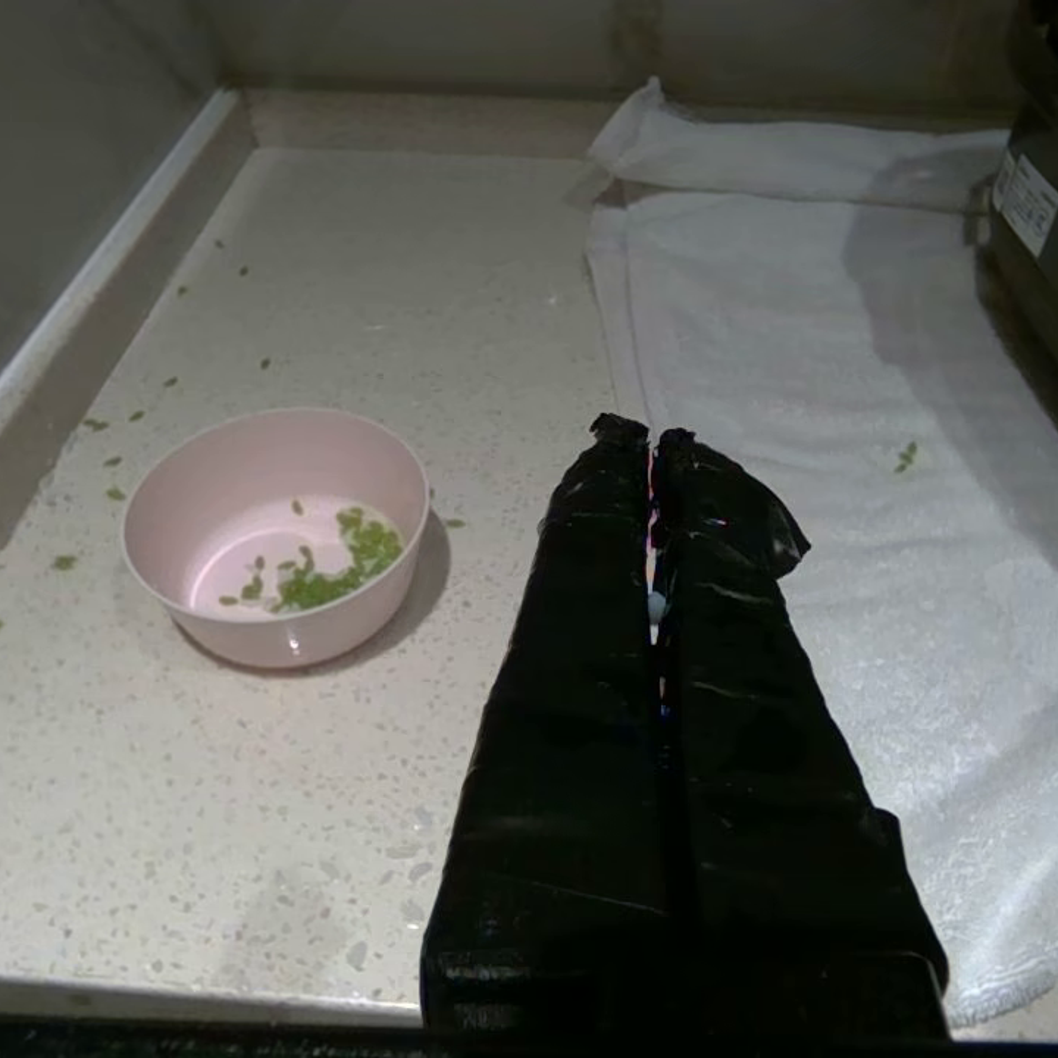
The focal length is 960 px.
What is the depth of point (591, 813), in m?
0.084
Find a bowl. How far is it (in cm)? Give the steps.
Position in the image: (244, 497)
Endpoints: (177, 624), (396, 435)
Span in the image = sqrt((396 - 177)^2 + (624 - 435)^2) = 289 px
Actual span ≈ 11.9 cm
Distance = focal length * actual span / span in the image = 960 * 11.9 / 289 = 39.5 cm
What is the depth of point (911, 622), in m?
0.393
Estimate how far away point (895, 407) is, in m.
0.488
